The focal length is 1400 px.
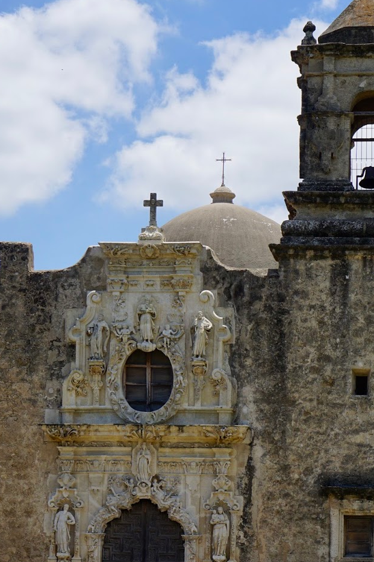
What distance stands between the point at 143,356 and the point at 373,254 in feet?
15.1

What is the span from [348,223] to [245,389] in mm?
3573

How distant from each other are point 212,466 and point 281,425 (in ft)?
4.71

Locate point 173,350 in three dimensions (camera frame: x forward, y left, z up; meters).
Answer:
(25.41, 0.24, -1.27)

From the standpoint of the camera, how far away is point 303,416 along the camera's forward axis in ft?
82.2

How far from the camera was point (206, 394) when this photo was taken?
25.3m

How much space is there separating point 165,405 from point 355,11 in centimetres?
849

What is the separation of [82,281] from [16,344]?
5.60 feet

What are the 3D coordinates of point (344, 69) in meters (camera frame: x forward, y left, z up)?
(26.42, -2.98, 3.99)

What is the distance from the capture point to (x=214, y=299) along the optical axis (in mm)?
25638

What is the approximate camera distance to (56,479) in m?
25.6

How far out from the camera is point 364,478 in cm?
2474

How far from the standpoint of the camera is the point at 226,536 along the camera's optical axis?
24561 millimetres

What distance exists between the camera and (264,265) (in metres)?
31.5

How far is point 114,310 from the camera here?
25826 millimetres

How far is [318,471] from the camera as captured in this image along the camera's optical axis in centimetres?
2486

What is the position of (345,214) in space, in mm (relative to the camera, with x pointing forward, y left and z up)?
(25914, -2950, 1234)

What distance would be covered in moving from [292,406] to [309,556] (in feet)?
8.74
